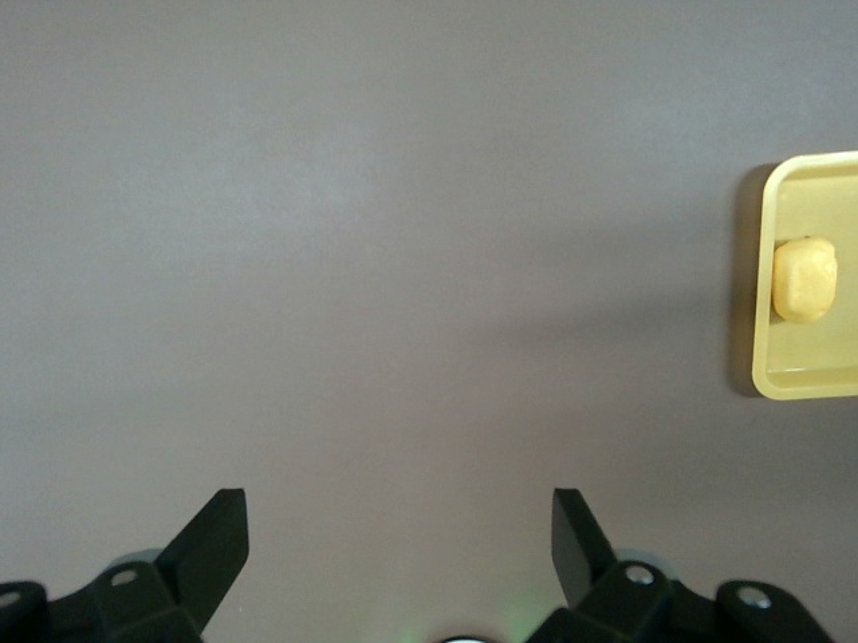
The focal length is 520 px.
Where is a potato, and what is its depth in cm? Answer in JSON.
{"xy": [805, 277], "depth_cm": 53.4}
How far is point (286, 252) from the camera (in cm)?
57.8
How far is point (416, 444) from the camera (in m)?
0.617
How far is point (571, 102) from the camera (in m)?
0.532
